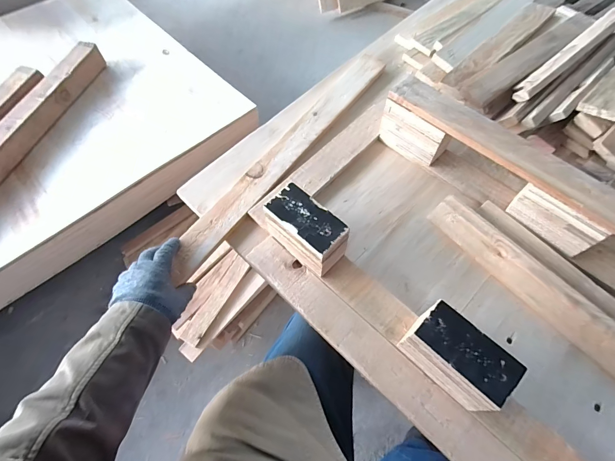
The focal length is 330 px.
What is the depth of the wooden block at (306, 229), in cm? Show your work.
Edges: (273, 197), (339, 259)
Actual span ≈ 14.1 cm
Span in pixels = √((339 − 273)² + (259 − 197)²) = 91 px
Distance = focal length × actual span / span in pixels = 330 × 14.1 / 91 = 51.1 cm
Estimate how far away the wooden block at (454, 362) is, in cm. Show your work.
Edges: (415, 321), (508, 397)
Actual span ≈ 15.4 cm
Span in pixels = √((508 − 415)² + (397 − 321)²) = 120 px
Distance = focal length × actual span / span in pixels = 330 × 15.4 / 120 = 42.4 cm
